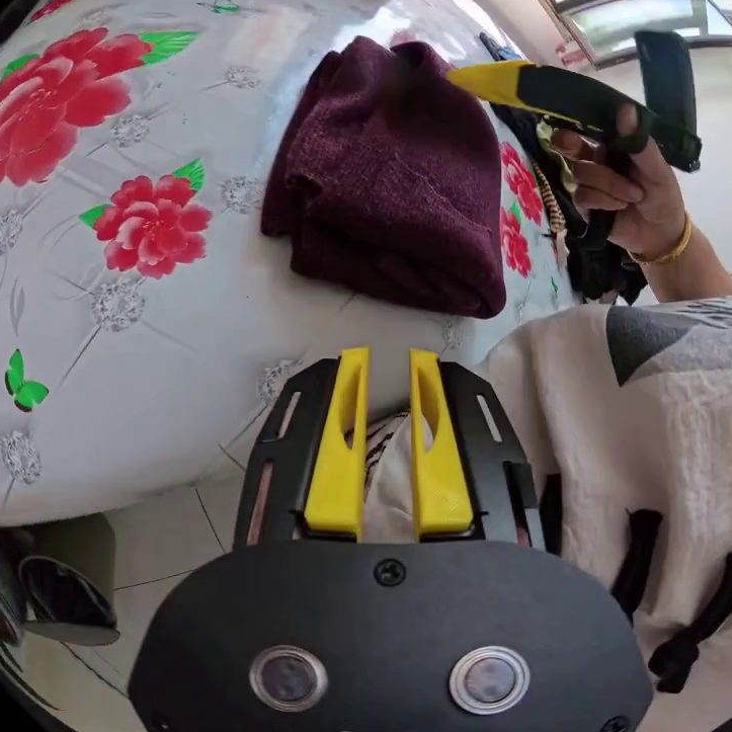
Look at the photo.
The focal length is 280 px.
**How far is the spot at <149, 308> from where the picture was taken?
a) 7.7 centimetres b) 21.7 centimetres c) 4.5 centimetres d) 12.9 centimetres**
d) 12.9 centimetres

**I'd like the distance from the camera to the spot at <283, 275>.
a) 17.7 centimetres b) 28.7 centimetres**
a) 17.7 centimetres

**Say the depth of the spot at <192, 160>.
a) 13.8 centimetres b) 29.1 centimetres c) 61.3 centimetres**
a) 13.8 centimetres

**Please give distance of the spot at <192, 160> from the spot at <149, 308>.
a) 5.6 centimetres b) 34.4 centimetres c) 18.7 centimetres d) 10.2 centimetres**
d) 10.2 centimetres

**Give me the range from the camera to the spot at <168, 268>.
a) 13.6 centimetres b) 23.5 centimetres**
a) 13.6 centimetres

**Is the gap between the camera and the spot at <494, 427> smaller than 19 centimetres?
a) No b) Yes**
b) Yes

